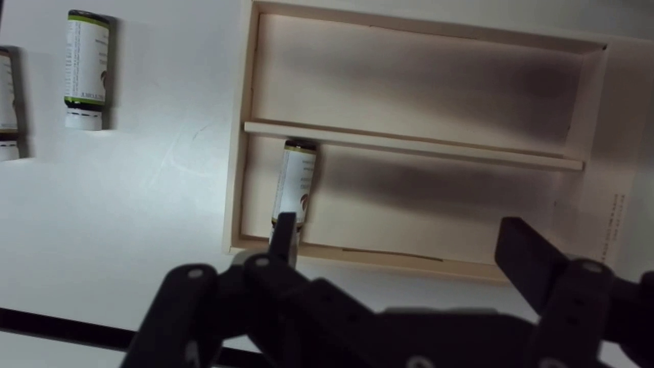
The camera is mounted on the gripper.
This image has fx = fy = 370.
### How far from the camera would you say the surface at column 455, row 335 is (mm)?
around 88 millimeters

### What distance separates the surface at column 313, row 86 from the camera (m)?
around 0.277 meters

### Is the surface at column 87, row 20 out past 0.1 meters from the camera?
yes

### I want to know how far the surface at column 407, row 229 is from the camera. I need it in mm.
around 291 millimeters

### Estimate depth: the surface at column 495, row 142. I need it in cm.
around 28.7 centimeters

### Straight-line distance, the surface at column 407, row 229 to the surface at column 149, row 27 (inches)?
around 9.5 inches

